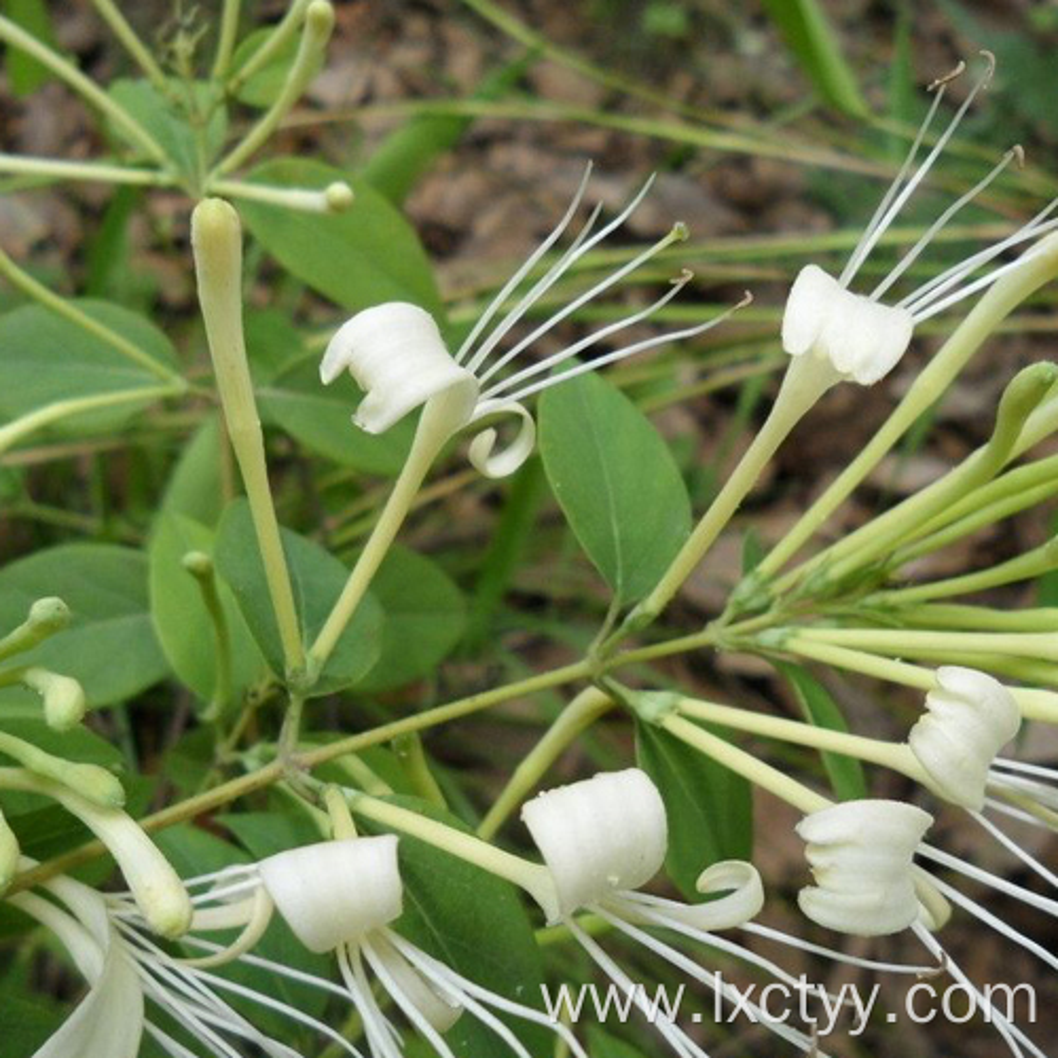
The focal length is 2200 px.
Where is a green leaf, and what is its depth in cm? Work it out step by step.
Position in the image: (614, 483)
Edges: (570, 381), (654, 582)
Apparent size = √((654 − 570)² + (582 − 381)²) = 218 px
Real size ≈ 1.9 cm
Depth = focal length × real size ÷ apparent size = 2200 × 1.9 ÷ 218 = 19.2 cm
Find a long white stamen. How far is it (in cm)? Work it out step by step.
Position in the image: (627, 352)
Edges: (504, 398), (752, 299)
Apparent size = √((752 − 504)² + (398 − 299)²) = 267 px
Real size ≈ 2.2 cm
Depth = focal length × real size ÷ apparent size = 2200 × 2.2 ÷ 267 = 18.1 cm
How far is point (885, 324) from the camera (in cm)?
16.0
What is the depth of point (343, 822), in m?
0.163
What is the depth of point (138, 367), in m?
0.231
